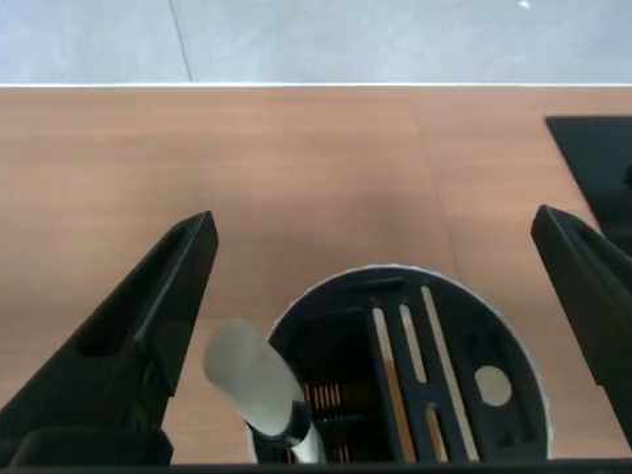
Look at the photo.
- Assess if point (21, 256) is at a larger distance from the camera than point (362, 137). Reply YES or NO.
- NO.
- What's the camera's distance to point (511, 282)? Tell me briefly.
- From where the picture was taken, point (511, 282) is about 47.5 cm away.
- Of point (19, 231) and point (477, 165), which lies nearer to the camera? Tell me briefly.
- Of point (19, 231) and point (477, 165), the camera is closer to point (19, 231).
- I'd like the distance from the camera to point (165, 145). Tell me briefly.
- Along the camera's viewing axis, point (165, 145) is 54.2 cm out.
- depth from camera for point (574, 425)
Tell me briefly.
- Point (574, 425) appears at a camera distance of 39.2 cm.
